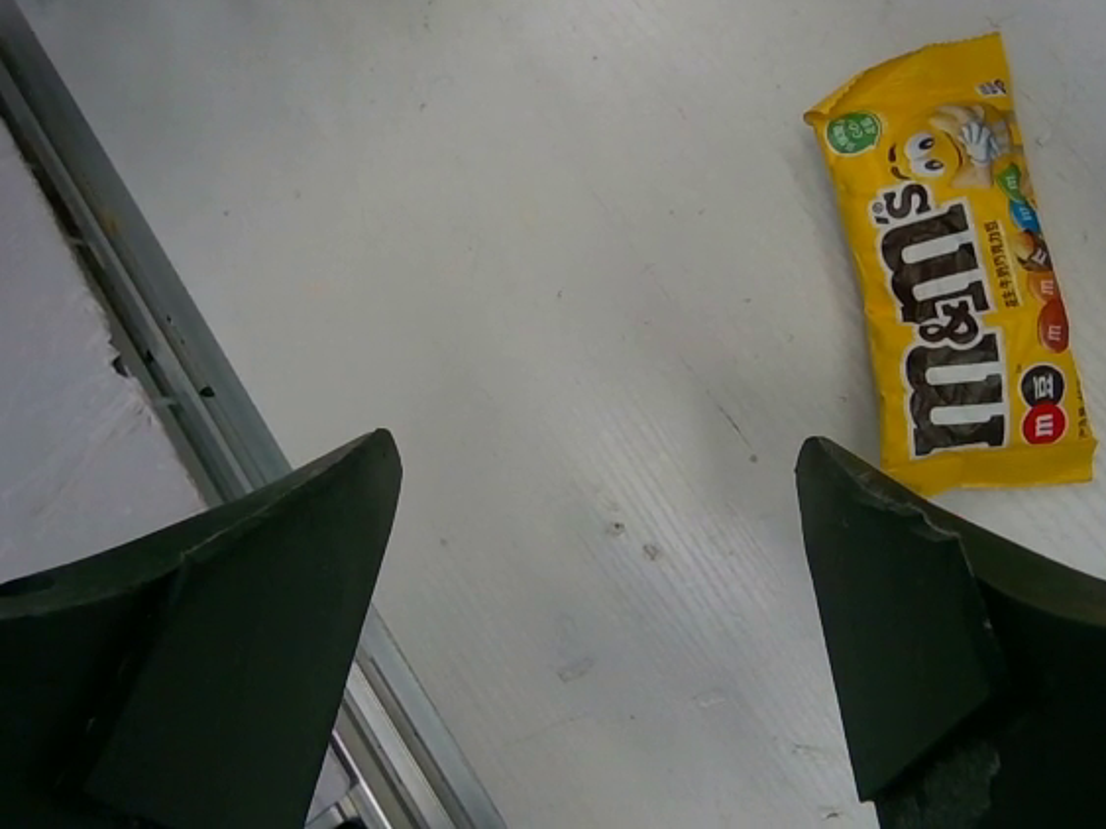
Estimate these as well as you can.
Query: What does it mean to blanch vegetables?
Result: Boil briefly, then cool in iced water
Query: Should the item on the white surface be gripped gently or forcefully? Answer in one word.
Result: Gently
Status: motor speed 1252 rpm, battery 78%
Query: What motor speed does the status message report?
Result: The reported motor speed is 1252 rpm.
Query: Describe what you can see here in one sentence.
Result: Two dark gripper fingers reach over a scuffed white surface with a yellow M&M's packet on the right and a metal rail along the left.
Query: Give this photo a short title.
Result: M&M's packet near a gripper
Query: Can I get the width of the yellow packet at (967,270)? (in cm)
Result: 5.1 centimetres
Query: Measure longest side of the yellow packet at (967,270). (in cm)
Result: 13.0 centimetres
